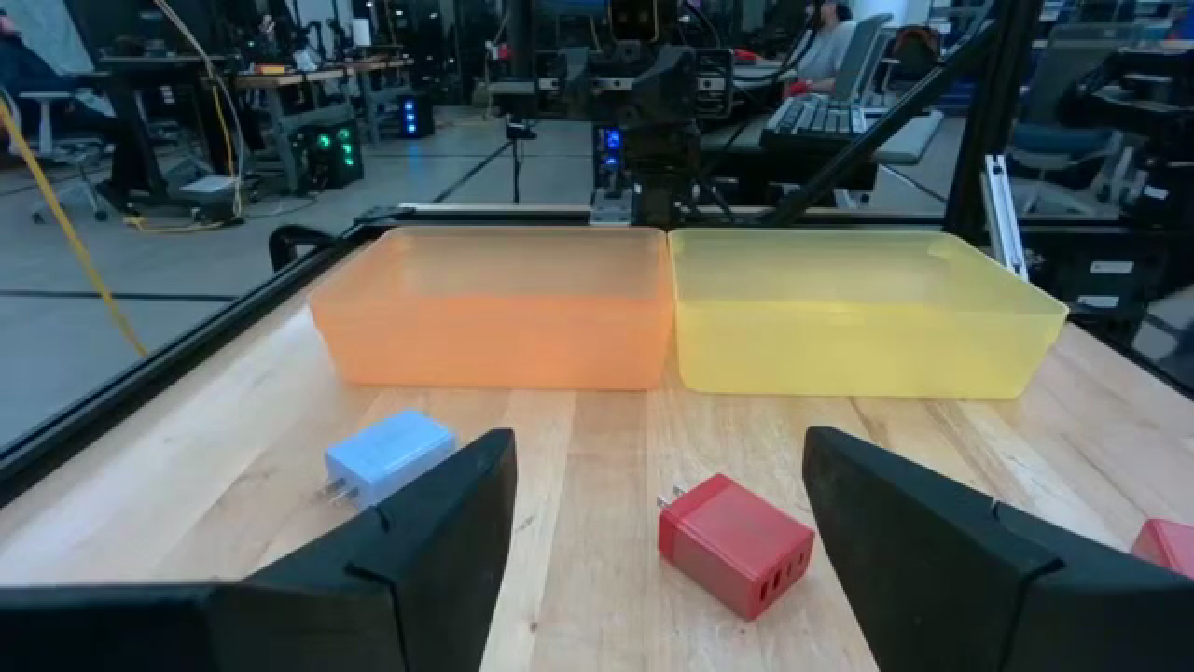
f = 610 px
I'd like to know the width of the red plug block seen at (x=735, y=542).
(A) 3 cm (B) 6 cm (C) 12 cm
B
